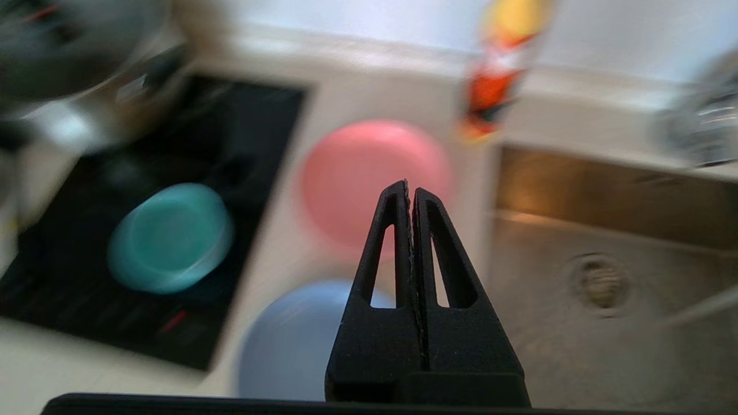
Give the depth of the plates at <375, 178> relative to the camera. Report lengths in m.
Approx. 0.526 m.

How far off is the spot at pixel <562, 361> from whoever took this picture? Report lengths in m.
Approx. 0.618 m.

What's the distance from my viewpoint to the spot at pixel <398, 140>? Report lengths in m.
Approx. 0.533 m.

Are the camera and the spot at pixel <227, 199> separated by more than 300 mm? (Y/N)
Y.

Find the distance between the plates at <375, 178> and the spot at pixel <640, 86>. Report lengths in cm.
Approx. 40.6 cm.

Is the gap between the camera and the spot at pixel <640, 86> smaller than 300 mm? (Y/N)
N.

